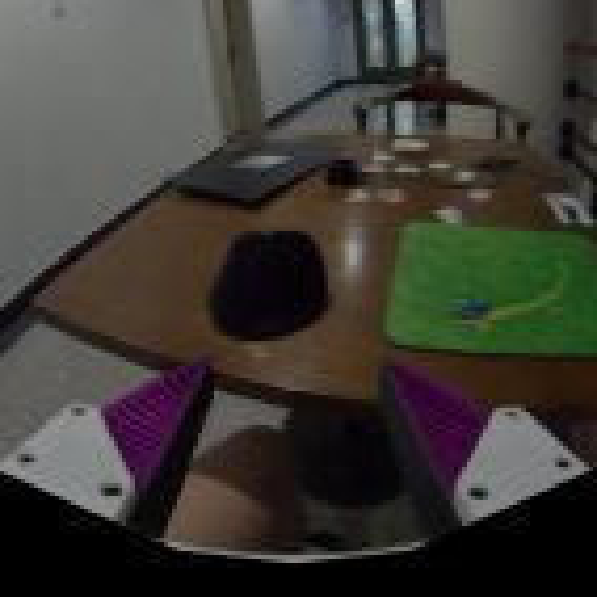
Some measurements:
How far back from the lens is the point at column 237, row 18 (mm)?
2916 mm.
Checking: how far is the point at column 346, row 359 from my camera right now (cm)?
25.5 cm.
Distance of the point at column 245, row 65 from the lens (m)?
3.221 m.
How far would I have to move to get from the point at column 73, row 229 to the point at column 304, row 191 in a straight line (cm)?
175.4 cm.
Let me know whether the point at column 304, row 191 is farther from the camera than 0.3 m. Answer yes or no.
Yes.
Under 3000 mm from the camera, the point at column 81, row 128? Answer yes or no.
Yes.
